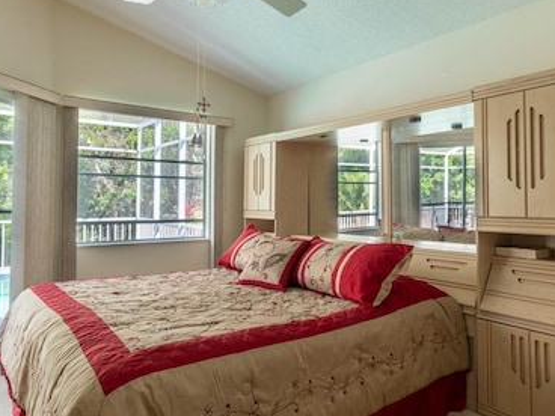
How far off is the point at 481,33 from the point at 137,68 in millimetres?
3088

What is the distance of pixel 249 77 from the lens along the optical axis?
4727 mm

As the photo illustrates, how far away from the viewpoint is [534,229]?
7.16 feet

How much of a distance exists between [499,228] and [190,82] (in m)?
3.43

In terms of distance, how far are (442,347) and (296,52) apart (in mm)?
2762

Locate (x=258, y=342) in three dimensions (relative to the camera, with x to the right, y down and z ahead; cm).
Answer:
(-7, 56, 179)

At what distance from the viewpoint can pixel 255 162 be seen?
455 centimetres

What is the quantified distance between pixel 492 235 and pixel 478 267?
222 mm

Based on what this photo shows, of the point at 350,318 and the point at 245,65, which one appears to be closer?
the point at 350,318

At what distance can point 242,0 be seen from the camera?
334 centimetres

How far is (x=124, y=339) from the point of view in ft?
5.80

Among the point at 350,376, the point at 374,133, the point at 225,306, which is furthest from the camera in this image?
the point at 374,133

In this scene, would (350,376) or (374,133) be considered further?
(374,133)

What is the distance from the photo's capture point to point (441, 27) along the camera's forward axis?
3.04 metres

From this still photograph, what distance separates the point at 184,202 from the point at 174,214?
0.17m

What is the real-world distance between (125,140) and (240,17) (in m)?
1.69

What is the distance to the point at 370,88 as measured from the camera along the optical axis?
12.4 feet

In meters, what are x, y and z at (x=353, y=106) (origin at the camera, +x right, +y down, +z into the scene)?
(0.71, -0.92, 3.96)

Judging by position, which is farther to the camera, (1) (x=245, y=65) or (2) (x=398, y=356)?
(1) (x=245, y=65)

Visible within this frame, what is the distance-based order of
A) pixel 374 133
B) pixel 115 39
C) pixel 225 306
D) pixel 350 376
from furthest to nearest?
pixel 115 39 > pixel 374 133 > pixel 225 306 > pixel 350 376

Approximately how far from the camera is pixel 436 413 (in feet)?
7.58

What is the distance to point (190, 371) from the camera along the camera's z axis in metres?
1.60

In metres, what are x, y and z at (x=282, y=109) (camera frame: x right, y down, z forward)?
(0.08, -1.09, 4.93)
